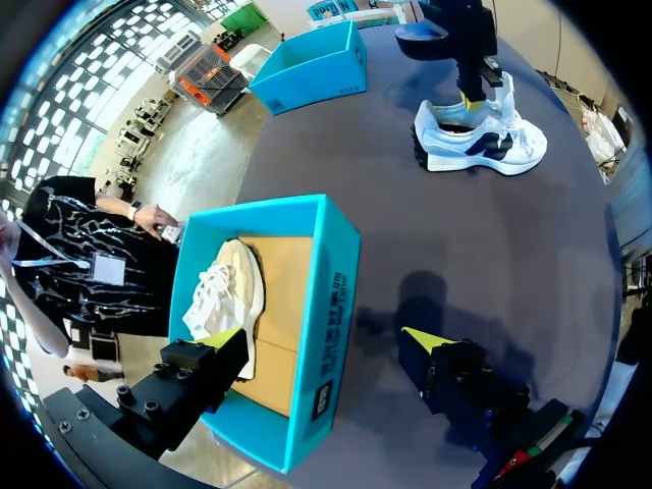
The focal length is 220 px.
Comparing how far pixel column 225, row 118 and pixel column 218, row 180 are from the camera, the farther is pixel column 225, row 118.
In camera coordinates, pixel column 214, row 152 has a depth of 2287 mm.
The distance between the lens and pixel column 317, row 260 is 223 mm.
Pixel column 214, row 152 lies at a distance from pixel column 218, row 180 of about 629 mm.
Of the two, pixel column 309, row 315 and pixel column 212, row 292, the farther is pixel column 212, row 292.
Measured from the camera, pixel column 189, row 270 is 354 mm away.
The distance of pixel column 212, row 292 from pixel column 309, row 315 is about 217 mm.
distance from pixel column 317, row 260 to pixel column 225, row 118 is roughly 3335 mm
